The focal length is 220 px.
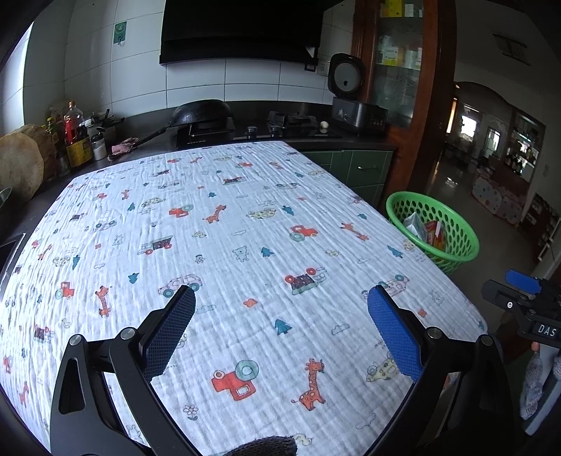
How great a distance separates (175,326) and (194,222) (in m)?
0.268

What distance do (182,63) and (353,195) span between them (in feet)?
3.607

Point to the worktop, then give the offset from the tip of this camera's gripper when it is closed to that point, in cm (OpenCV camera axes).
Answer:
(245, 246), offset (-4.9, -0.8, 16.0)

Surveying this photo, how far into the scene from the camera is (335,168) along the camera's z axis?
37.85 inches

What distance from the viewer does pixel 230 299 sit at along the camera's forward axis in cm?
22.1

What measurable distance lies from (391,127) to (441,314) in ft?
3.912

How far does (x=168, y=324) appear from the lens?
7.2 cm

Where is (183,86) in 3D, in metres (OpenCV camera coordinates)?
(-0.527, -0.749, 0.890)

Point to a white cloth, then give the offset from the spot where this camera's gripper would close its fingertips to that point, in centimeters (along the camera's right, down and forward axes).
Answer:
[228,225], offset (-8.2, -3.7, 19.4)

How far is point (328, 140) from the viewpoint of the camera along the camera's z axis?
2.907ft

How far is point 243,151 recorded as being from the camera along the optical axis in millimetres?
616

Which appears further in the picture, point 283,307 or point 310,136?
point 310,136

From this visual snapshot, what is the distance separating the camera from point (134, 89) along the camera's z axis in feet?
2.505

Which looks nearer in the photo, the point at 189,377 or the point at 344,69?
the point at 189,377

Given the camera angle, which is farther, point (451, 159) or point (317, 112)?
point (451, 159)

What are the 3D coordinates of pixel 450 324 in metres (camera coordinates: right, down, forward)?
(0.214, 0.124, 0.192)

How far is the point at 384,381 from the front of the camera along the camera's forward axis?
15.0cm

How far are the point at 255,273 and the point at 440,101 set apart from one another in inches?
51.31

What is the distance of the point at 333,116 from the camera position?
1.123m

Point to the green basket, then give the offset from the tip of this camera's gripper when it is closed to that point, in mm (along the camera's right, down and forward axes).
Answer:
(459,228), offset (483, -30, 312)
